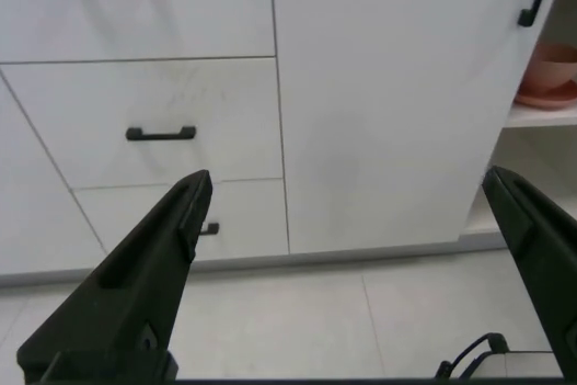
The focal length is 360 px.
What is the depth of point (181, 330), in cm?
74.9
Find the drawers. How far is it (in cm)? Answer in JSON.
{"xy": [163, 110], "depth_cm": 53.4}
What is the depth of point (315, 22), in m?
0.474
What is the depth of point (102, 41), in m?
0.469
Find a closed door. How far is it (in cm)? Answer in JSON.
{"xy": [392, 110], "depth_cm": 56.7}
